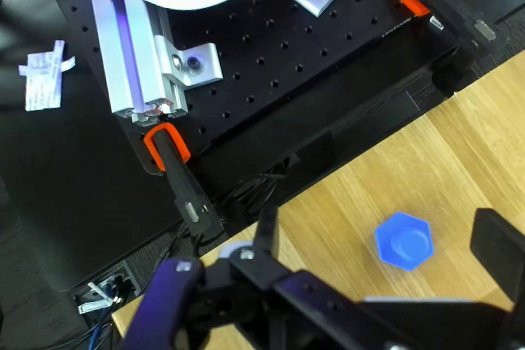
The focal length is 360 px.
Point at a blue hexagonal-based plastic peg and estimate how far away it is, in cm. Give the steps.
Pixel: (402, 234)
Opposite edges: (395, 266), (413, 216)
Apparent size = √((413 − 395)² + (266 − 216)²) = 53 px
Physical size ≈ 4.4 cm
Distance = focal length × physical size / apparent size = 360 × 4.4 / 53 = 29.9 cm
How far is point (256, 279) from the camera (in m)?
0.102
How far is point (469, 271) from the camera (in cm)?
30.6
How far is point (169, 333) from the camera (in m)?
0.082
